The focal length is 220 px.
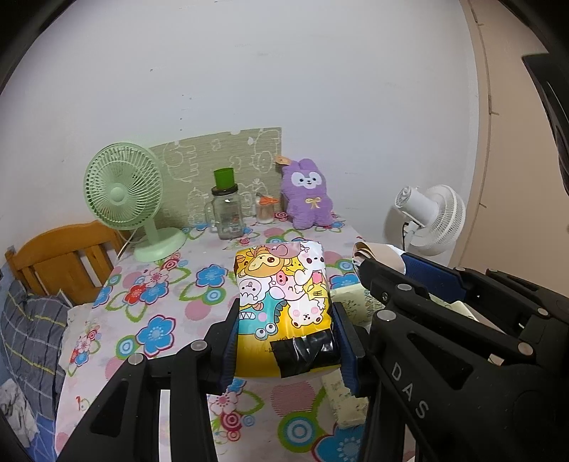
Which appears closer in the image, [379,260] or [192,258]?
[379,260]

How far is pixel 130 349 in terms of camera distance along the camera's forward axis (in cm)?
28.1

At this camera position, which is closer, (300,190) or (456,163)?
(300,190)

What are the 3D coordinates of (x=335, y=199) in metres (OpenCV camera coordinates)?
(0.176, -0.179, 0.767)

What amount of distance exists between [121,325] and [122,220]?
0.240 meters

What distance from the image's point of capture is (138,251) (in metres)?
0.521

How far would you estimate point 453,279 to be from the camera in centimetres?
9.6

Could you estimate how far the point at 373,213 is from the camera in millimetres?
839

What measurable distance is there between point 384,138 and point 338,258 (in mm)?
534

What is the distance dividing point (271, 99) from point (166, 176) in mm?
399

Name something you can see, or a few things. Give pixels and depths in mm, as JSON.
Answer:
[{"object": "green desk fan", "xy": [125, 192], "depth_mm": 368}, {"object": "purple plush rabbit", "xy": [308, 194], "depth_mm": 600}, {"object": "yellow cartoon-print tissue pack", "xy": [283, 299], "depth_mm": 104}, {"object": "flowered tablecloth", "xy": [160, 284], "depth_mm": 432}, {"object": "small jar", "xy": [266, 210], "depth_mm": 638}]

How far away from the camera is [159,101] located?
454 mm

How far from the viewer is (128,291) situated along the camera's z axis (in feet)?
1.335

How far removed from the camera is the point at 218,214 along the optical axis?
0.543 meters

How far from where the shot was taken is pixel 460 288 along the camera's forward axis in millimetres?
91

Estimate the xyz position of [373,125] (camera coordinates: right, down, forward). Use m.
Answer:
(0.311, -0.440, 0.650)

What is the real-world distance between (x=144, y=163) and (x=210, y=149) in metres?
0.252

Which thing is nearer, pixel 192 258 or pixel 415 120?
pixel 192 258
